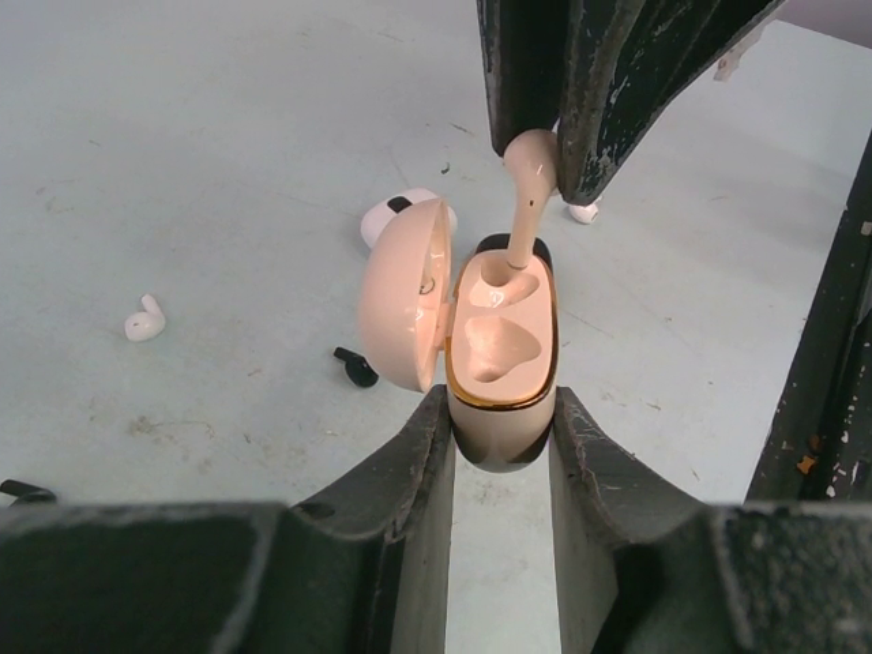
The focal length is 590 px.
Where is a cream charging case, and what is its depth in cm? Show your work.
Location: (491, 327)
Edges: (379, 238), (554, 408)
Span in pixels = sqrt((554 - 379)**2 + (408 - 238)**2) = 244 px
Actual span ~ 4.8 cm
Distance from the camera = focal length * actual span / span in pixels = 590 * 4.8 / 244 = 11.6 cm
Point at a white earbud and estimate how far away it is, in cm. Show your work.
Location: (142, 323)
Edges: (131, 341), (158, 305)
Span in pixels = sqrt((158 - 131)**2 + (341 - 305)**2) = 45 px
Actual span ~ 2.3 cm
Distance from the camera = focal length * actual span / span in pixels = 590 * 2.3 / 45 = 30.2 cm
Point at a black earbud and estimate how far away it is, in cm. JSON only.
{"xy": [354, 375], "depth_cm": 29.6}
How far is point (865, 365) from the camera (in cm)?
32.6
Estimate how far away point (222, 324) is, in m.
0.317
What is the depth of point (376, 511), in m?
0.075
